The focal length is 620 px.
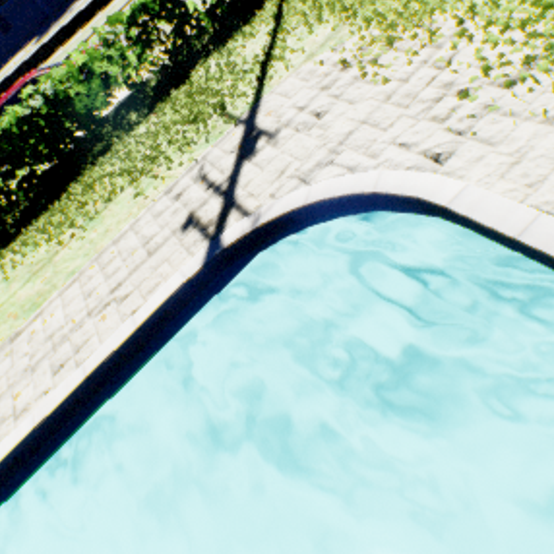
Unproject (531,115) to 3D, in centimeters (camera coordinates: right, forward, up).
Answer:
(243, 603, 159)

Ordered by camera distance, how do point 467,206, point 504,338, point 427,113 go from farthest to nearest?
point 504,338, point 427,113, point 467,206

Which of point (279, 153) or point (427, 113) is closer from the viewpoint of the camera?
point (427, 113)

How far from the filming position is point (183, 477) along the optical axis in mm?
9046

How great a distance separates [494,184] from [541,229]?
2.56 ft

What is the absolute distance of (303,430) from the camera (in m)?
9.52

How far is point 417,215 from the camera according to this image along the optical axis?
6.71m

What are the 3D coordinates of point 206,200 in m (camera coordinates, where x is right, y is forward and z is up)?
(-1.03, 8.84, 1.13)

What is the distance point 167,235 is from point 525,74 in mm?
5056

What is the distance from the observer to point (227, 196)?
8545 millimetres

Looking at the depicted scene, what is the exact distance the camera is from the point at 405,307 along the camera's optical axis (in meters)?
8.48

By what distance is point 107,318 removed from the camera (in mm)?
8384

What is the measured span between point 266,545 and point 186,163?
5.51 metres

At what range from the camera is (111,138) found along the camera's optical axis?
43.2 ft

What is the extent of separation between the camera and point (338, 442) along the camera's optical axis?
9.03 m

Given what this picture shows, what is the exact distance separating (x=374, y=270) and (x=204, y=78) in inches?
251

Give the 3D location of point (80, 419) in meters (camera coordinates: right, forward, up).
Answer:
(-2.47, 7.99, -1.70)

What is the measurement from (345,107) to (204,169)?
2.55 metres

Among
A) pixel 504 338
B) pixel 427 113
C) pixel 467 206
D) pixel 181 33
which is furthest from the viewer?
pixel 181 33

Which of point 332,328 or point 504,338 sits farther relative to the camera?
point 332,328

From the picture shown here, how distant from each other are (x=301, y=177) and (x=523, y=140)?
8.94ft

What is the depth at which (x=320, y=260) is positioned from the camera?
804 cm

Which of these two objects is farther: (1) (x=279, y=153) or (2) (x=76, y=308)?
(2) (x=76, y=308)
